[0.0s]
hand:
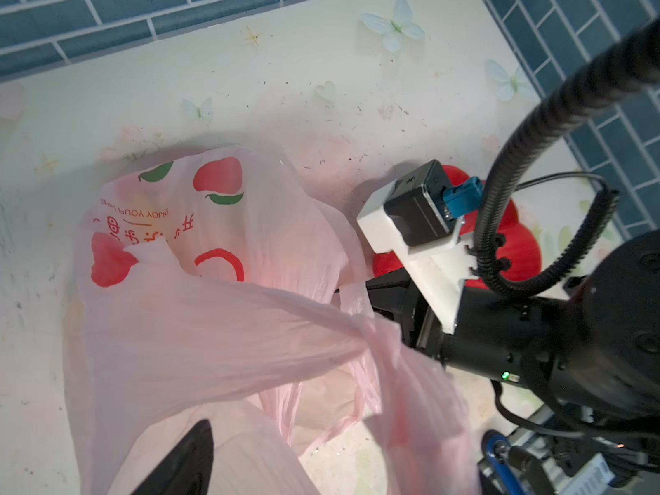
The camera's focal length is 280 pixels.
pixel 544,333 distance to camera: 17.2 centimetres
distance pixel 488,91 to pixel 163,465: 66.4 centimetres
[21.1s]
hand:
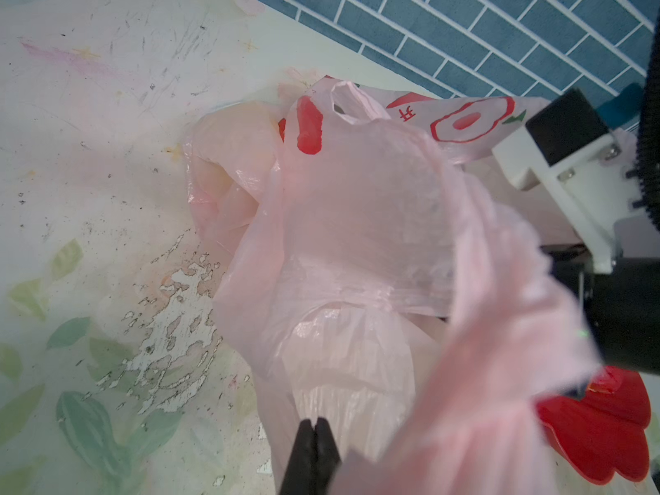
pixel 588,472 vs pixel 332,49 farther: Pixel 332,49
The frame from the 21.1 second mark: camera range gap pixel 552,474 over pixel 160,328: 10.3 centimetres
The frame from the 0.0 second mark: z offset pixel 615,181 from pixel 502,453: 22.8 centimetres
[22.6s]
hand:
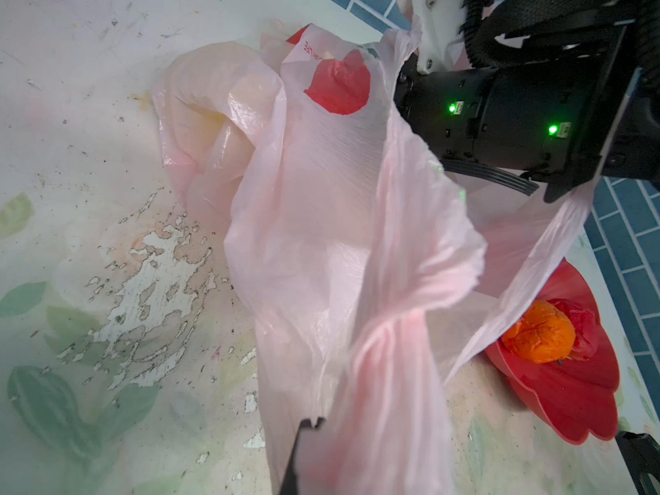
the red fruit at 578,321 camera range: 35.5 centimetres
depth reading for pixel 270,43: 36.6 centimetres
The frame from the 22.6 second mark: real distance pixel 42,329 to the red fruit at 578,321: 52.0 centimetres
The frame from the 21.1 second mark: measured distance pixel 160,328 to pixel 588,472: 42.6 centimetres
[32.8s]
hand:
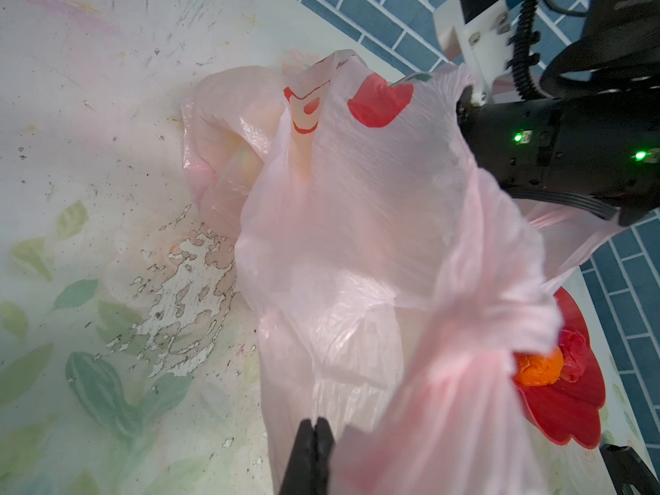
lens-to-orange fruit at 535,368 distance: 33.4 centimetres
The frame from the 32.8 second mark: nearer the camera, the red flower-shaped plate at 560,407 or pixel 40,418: Pixel 40,418
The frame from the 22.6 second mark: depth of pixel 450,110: 17.6 centimetres
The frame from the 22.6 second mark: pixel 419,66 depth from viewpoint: 18.9 centimetres
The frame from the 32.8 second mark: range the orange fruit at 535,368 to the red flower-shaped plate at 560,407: 11.0 centimetres
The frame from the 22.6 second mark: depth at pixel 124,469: 14.8 centimetres
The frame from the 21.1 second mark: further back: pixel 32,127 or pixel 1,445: Pixel 32,127
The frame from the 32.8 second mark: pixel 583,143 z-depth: 15.6 centimetres
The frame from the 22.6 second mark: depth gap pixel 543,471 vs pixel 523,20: 18.7 centimetres
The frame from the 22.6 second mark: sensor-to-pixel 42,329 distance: 15.4 centimetres
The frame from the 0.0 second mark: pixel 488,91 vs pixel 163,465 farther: Pixel 488,91
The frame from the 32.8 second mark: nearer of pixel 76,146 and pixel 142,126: Pixel 76,146
